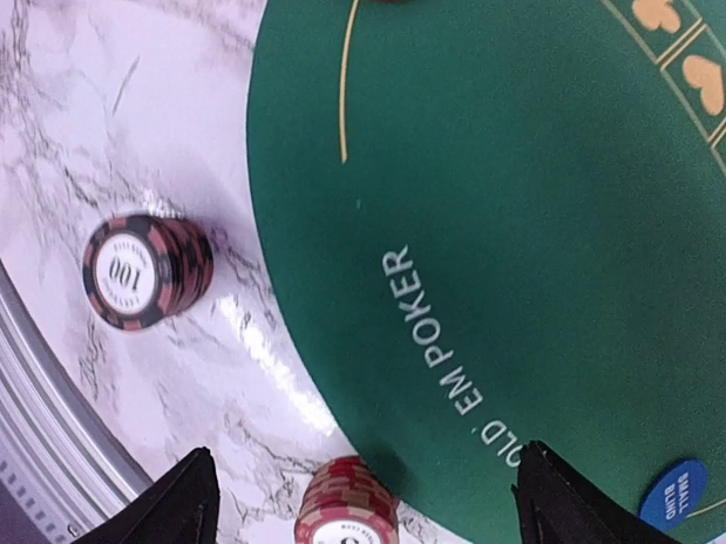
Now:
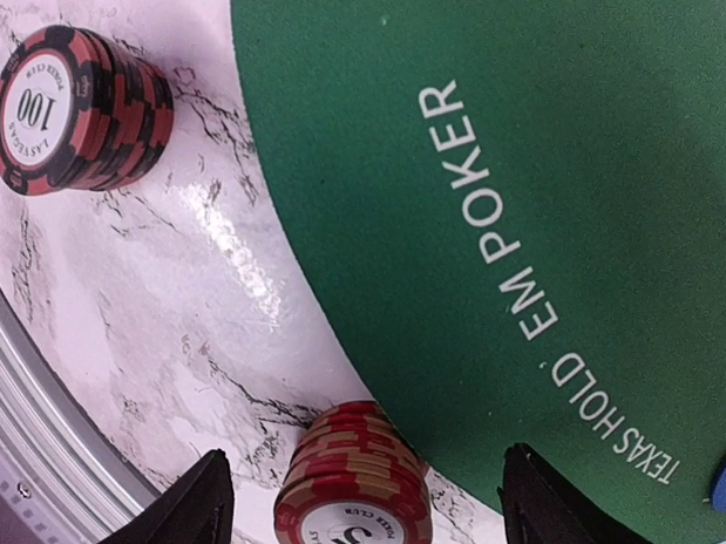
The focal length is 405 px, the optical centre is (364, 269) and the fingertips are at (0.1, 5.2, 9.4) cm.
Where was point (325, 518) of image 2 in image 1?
[328, 532]
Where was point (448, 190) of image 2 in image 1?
[403, 321]
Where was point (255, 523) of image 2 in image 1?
out of view
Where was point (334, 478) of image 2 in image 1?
[334, 506]
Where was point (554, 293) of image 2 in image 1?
[479, 382]
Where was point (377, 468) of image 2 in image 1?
[360, 499]
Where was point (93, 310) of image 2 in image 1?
[152, 394]
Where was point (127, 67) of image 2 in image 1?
[186, 245]
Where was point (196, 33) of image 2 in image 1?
[226, 202]
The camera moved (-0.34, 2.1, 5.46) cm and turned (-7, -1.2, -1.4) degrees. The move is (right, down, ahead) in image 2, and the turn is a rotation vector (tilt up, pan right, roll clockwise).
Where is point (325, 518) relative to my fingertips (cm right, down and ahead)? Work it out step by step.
In image 1: (328, 532)
Lens distortion: too large to triangulate
Depth: about 8.2 cm
Right of the camera: about -0.9 cm
Down from the camera: about 5.8 cm
Offset = (right, down, depth) - fingertips = (-0.9, 5.8, 8.2) - (0.1, 5.2, 9.4) = (-1.0, 0.6, -1.2) cm
Between the fingers? yes
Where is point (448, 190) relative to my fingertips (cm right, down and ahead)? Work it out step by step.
In image 1: (403, 321)
Lens distortion: small
With the camera's turn undone = (403, 321) rotated by (7, 1.2, 1.4) degrees = (411, 272)
Disparity in y = 272 - 190 = 82 px
Pixels from centre = 272 - 269 = 3 px
Depth = (focal length * move down - pixels from centre * move ahead) / disparity = (405 * 2.1 - 3 * 5.46) / 82 = (850.5 - 16.38) / 82 = 834.12 / 82 = 10.2 cm
Right of the camera = (x - centre x) * depth / focal length = (448 - 364) * 10.2 / 405 = 2.1 cm
Down from the camera = (y - centre y) * depth / focal length = (190 - 269) * 10.2 / 405 = -2.0 cm
Offset = (right, down, depth) - fingertips = (2.1, -2.0, 10.2) - (0.1, 5.2, 9.4) = (2.0, -7.2, 0.8) cm
Between the fingers? no
